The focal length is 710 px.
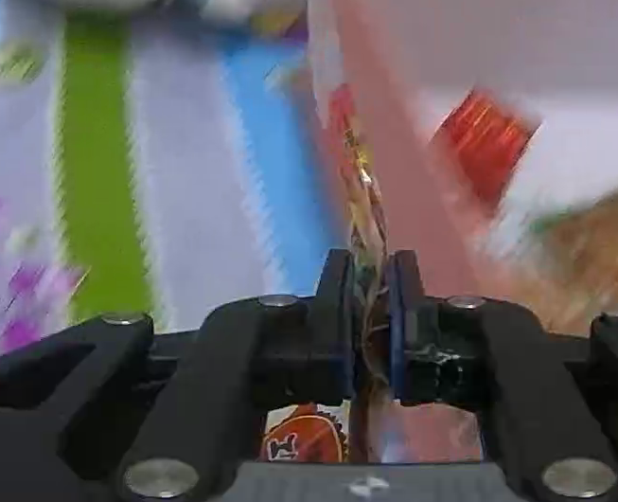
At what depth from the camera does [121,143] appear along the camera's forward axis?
39.6 cm

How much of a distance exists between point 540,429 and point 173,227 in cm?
31.2

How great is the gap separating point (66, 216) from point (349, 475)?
0.325 metres

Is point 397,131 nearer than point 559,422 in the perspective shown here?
No

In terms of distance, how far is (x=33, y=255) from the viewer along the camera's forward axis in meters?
0.344

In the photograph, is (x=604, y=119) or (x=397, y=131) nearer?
(x=397, y=131)

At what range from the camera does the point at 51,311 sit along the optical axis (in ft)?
1.069

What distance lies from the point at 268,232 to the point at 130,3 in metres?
0.182

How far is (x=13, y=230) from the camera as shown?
0.350 m

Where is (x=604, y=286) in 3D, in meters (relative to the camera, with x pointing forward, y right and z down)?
(0.364, 0.159, 0.024)

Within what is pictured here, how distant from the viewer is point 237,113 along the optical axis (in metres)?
0.427

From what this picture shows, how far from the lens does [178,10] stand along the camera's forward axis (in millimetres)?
478

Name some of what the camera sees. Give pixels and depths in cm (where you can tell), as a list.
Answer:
- thin snack packet [360,200]
- pink box [403,114]: 29.3 cm

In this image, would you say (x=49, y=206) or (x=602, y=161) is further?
(x=602, y=161)

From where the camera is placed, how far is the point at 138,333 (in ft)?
0.326

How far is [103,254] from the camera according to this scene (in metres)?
0.351

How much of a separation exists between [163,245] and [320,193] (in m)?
0.095

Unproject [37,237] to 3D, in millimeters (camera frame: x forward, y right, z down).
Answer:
(350, -141, -2)
